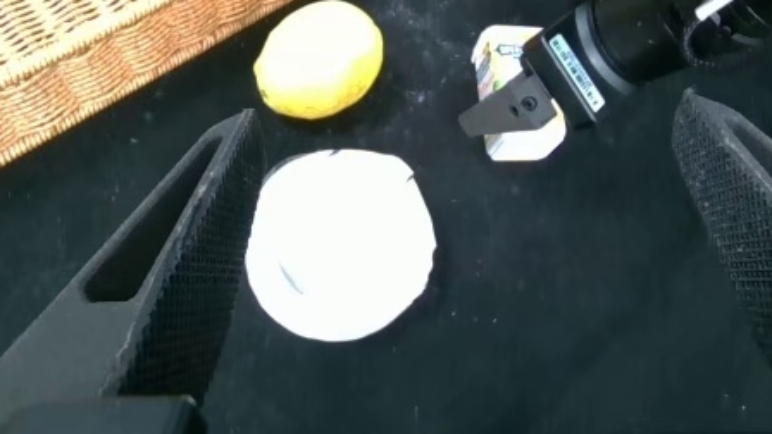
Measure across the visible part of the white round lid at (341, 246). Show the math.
Physical size: about 10.6 cm
Endpoints: (324, 341), (359, 150)
Size in pixels = sqrt((359 - 324)^2 + (341 - 150)^2) = 194 px
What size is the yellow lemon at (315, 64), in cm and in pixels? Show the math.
Physical size: about 8.0 cm
Endpoints: (271, 109), (366, 14)
Size in pixels = sqrt((366 - 271)^2 + (109 - 14)^2) = 134 px
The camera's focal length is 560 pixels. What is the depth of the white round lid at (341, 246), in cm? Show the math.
Distance = focal length * physical size / size in pixels = 560 * 10.6 / 194 = 30.6 cm
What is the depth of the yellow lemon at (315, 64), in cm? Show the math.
Distance = focal length * physical size / size in pixels = 560 * 8.0 / 134 = 33.4 cm
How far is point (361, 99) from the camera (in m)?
0.37
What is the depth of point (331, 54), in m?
0.32
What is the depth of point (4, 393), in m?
0.06
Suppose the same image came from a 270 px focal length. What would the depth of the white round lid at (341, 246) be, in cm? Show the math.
Distance = focal length * physical size / size in pixels = 270 * 10.6 / 194 = 14.8 cm
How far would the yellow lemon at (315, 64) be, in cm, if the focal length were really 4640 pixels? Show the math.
Distance = focal length * physical size / size in pixels = 4640 * 8.0 / 134 = 277.0 cm
